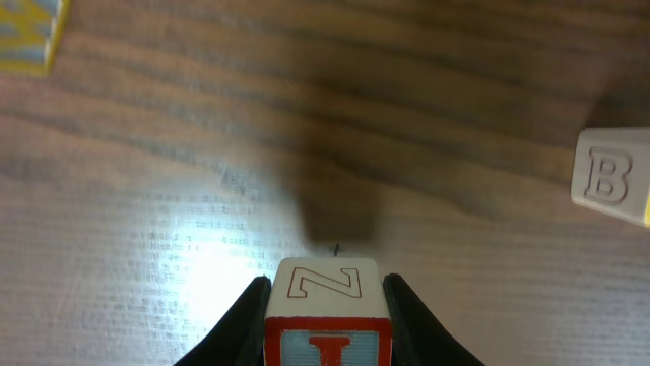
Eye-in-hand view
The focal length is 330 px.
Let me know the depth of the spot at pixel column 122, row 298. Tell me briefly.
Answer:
Somewhere near 134 millimeters.
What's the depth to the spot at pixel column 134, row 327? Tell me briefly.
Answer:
Estimated at 137 millimeters.
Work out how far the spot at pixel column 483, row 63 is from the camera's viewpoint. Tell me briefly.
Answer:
The camera is 122 millimeters from the spot at pixel column 483, row 63.
